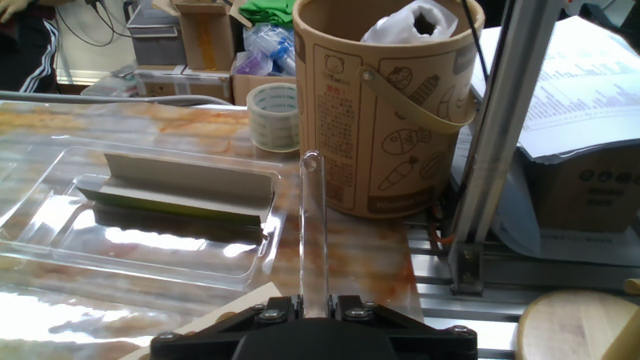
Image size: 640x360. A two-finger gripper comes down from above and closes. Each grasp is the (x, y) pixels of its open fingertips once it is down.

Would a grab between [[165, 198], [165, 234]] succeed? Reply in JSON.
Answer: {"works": true}

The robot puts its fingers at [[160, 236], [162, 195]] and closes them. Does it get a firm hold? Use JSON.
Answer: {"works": true}

